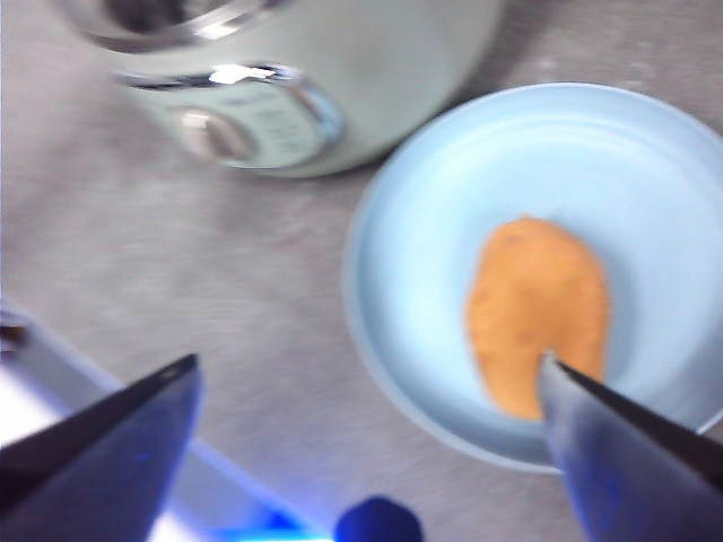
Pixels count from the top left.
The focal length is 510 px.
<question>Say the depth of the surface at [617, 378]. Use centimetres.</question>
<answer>around 24.2 centimeters</answer>
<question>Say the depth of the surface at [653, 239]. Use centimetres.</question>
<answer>around 25.6 centimeters</answer>
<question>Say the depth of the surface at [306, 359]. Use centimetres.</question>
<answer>around 30.6 centimeters</answer>
